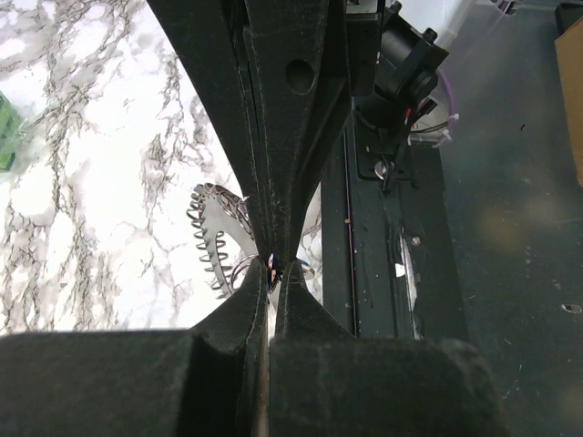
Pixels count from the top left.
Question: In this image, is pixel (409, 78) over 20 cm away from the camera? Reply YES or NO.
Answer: YES.

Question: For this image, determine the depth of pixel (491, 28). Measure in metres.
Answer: The depth is 0.593 m.

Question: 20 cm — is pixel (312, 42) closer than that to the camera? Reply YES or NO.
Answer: YES.

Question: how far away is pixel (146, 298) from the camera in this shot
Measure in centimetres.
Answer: Approximately 37.3 cm.

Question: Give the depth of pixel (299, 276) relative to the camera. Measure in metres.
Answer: Around 0.123 m.

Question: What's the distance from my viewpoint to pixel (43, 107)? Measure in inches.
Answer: Estimated at 17.7 in.

